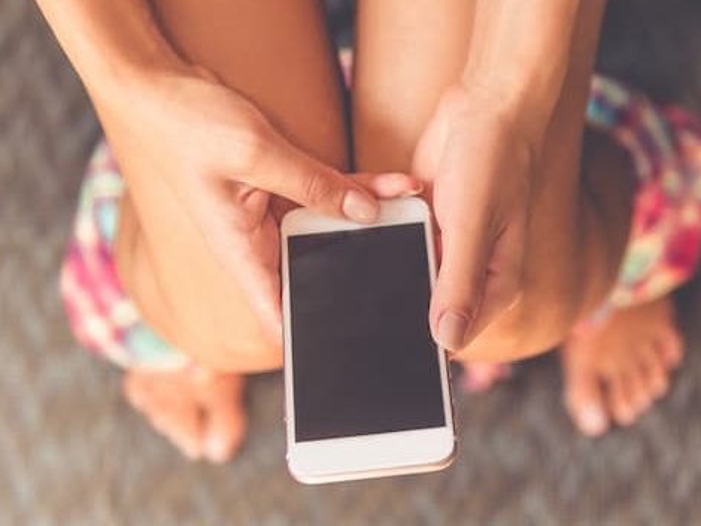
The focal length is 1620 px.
Q1. What does the white smartphone measure across? Measure in millimeters. Digits only.
A1. 65

Q2. Now find how far the white smartphone near x=361, y=346 is from the floral patterned shorts near x=610, y=109. Measure in millimeters. Digits only.
A2. 259

Q3. Please report the distance between the lens and the white smartphone. Measure in millimeters. Digits only.
A3. 723

